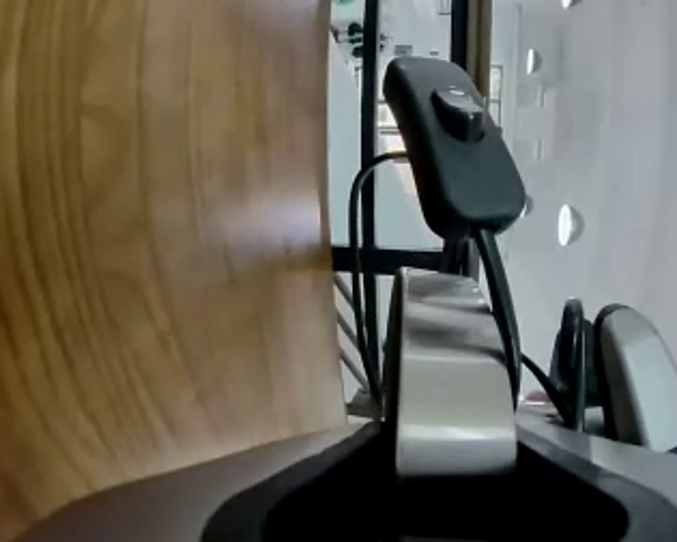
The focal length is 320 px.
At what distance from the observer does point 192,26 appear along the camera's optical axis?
0.265 m

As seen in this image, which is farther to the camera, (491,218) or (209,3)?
(209,3)

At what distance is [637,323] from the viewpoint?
0.091 metres

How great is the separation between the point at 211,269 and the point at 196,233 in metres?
0.042

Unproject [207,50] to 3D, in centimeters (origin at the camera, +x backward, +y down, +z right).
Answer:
(-29.2, -21.1, -14.0)

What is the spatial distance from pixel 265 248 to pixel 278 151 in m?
0.130

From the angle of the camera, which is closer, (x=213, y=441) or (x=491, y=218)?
(x=491, y=218)

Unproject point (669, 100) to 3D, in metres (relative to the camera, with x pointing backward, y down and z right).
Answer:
(-2.253, -2.125, 3.717)

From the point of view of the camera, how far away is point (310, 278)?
0.561 meters

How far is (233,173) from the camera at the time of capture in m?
0.362

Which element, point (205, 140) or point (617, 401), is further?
point (205, 140)

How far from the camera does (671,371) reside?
0.076 metres

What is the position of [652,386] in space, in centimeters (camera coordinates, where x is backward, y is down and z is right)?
(-7.7, 4.3, 10.8)

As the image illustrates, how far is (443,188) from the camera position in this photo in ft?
0.338

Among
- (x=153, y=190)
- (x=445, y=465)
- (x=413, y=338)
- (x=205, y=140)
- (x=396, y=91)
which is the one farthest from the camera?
(x=205, y=140)

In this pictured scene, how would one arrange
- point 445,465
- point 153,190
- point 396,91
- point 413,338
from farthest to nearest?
point 153,190, point 396,91, point 413,338, point 445,465

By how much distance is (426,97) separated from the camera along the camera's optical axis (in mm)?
115

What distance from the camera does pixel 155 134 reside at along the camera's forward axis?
0.262m

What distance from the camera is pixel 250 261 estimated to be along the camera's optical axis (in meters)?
0.407

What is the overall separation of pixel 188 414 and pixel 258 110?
34.1 centimetres

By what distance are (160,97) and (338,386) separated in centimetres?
61.0

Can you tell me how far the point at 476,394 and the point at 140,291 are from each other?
0.272m

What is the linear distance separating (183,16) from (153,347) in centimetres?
28.7
